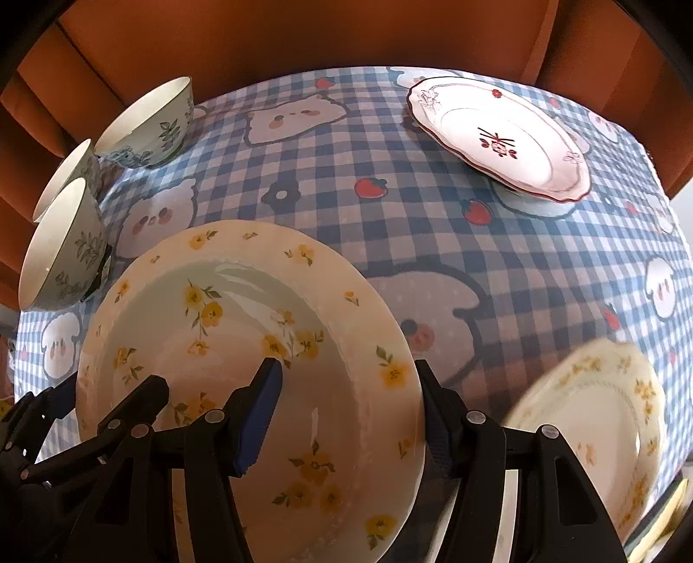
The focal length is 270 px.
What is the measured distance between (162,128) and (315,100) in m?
0.160

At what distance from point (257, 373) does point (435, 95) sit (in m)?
0.262

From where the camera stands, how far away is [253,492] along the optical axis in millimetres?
104

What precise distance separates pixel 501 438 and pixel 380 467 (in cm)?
4.3

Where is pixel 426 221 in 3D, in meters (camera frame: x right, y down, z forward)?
(0.054, -0.050, 0.165)

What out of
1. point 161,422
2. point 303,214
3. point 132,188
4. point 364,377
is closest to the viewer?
point 364,377

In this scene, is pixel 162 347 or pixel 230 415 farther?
pixel 162 347

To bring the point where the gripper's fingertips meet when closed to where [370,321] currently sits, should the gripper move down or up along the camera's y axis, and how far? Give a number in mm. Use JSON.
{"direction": "up", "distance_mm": 27}

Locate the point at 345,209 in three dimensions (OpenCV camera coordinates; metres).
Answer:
(0.001, -0.058, 0.172)

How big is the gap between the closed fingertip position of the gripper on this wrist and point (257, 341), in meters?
0.047

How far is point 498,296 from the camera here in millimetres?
145

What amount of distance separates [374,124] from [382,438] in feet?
0.786

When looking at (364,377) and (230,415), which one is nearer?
(230,415)

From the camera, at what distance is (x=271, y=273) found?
11.6 cm

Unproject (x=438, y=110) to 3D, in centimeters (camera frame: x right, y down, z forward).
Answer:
(8.6, -17.0, 18.8)

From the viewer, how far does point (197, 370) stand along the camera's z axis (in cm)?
12.9

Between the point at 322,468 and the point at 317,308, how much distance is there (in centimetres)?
7.2

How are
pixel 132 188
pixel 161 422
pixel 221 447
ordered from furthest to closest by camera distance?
pixel 132 188 > pixel 161 422 > pixel 221 447

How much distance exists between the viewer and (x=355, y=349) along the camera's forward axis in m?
0.100

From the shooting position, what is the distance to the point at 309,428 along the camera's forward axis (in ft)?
0.365

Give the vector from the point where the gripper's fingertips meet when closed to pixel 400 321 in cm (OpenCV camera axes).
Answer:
(3.0, -2.3, 1.5)

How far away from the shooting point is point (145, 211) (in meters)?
0.194

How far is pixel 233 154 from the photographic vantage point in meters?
0.205

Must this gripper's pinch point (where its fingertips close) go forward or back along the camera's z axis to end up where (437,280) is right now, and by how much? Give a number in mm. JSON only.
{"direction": "forward", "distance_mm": 22}

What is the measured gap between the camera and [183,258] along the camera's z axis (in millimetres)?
124

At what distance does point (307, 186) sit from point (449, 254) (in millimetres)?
110

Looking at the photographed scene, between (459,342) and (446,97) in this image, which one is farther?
(446,97)
